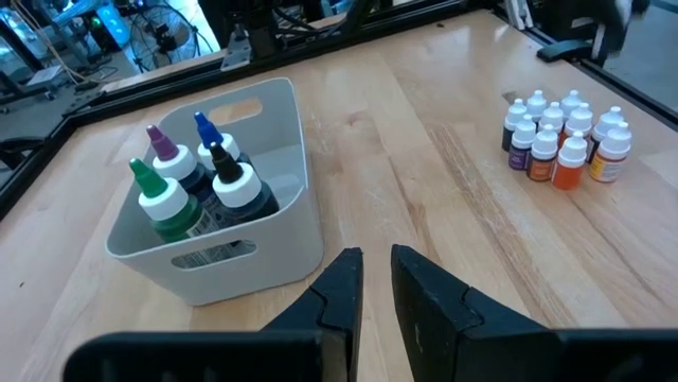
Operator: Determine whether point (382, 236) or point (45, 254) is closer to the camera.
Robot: point (382, 236)
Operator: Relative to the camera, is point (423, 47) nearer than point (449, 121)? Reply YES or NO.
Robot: NO
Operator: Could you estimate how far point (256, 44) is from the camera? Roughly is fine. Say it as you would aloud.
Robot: fifty-six centimetres
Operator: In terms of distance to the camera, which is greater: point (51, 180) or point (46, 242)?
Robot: point (51, 180)
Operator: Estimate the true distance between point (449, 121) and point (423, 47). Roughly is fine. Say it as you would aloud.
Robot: nineteen centimetres
